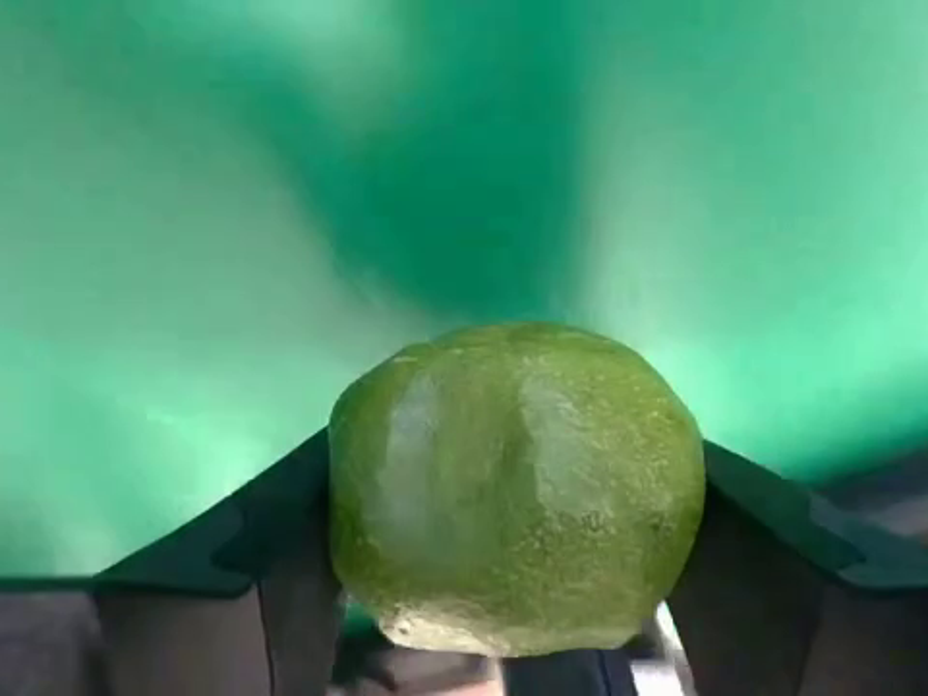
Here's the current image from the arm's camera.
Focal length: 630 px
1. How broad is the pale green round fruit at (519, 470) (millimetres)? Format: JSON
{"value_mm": 45}
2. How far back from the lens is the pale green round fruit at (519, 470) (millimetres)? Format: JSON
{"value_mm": 71}
